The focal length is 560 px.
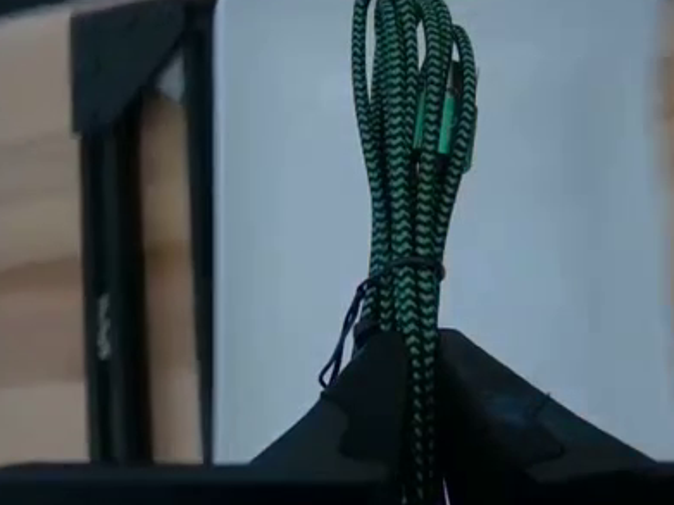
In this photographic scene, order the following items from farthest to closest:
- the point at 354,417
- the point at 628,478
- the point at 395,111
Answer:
the point at 395,111 → the point at 354,417 → the point at 628,478

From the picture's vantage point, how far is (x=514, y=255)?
0.22m

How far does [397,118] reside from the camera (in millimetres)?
106

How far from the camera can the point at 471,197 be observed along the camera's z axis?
0.23m

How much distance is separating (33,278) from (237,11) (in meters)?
0.18

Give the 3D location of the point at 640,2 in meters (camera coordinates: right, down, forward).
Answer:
(0.124, -0.102, 0.221)

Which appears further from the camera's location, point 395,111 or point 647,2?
point 647,2

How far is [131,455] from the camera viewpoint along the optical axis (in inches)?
9.70

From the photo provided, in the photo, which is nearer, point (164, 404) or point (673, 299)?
point (673, 299)

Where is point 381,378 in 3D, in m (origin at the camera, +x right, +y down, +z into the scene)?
(0.007, 0.018, 0.080)

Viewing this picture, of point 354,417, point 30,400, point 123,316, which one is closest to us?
point 354,417

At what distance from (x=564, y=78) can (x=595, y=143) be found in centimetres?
3.0

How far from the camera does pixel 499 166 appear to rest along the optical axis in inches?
8.99

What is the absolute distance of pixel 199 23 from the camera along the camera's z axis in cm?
26.6

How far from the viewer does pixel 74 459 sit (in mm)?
271

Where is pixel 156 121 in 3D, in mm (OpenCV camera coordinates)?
(-87, -64, 278)

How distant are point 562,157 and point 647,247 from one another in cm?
4.8

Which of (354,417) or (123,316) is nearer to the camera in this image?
(354,417)

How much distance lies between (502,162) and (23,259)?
0.783 feet

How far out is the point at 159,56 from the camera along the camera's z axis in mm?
264

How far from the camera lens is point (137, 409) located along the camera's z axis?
0.25 m

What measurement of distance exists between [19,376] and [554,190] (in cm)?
26.7

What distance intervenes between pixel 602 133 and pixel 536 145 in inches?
1.03
